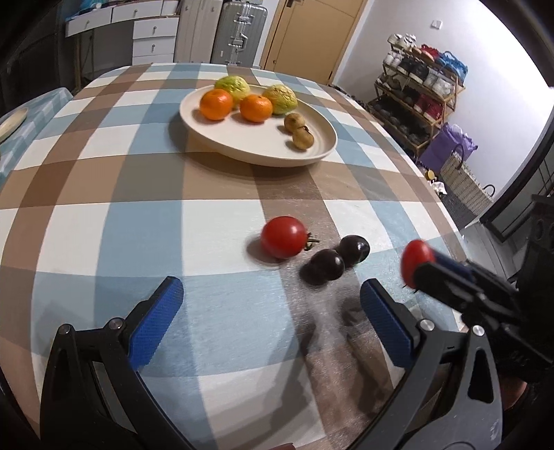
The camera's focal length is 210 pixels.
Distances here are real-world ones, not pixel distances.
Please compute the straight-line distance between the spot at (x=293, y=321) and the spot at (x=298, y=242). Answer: 0.053m.
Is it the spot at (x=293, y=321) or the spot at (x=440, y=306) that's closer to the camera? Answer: The spot at (x=293, y=321).
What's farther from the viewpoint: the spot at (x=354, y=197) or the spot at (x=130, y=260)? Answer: The spot at (x=354, y=197).
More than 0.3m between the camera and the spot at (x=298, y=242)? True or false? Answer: False.
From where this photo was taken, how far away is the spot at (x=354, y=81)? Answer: 2.035m.
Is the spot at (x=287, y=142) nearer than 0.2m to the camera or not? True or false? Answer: False.
